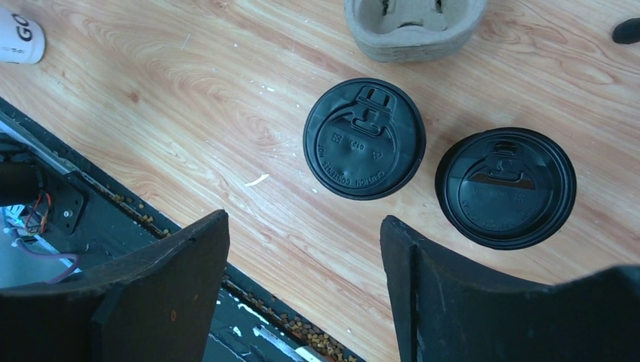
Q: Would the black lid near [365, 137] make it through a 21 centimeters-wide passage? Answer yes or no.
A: Yes.
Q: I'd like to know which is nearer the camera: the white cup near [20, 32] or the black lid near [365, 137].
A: the black lid
